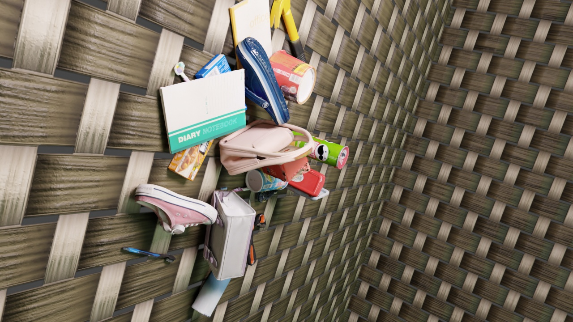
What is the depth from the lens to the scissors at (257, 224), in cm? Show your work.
Edge pixels: (261, 213), (251, 265)
Real size across the view ≈ 16.8 cm
Apparent size = √((261 − 251)² + (265 − 213)²) = 53 px
Focal length ≈ 410 px
Distance from the camera = focal length × real size / apparent size = 410 × 16.8 / 53 = 130.0 cm
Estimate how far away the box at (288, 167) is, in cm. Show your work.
Edge pixels: (275, 177), (310, 148)
Real size across the view ≈ 12.5 cm
Apparent size = √((310 − 275)² + (177 − 148)²) = 45 px
Distance from the camera = focal length × real size / apparent size = 410 × 12.5 / 45 = 113.9 cm
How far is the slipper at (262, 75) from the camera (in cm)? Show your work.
Edge pixels: (245, 38), (279, 124)
Real size across the view ≈ 23.4 cm
Apparent size = √((279 − 245)² + (124 − 38)²) = 92 px
Distance from the camera = focal length × real size / apparent size = 410 × 23.4 / 92 = 104.3 cm
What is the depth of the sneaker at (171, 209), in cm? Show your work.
Edge pixels: (135, 193), (215, 222)
Real size across the view ≈ 19.2 cm
Apparent size = √((215 − 135)² + (222 − 193)²) = 85 px
Distance from the camera = focal length × real size / apparent size = 410 × 19.2 / 85 = 92.6 cm
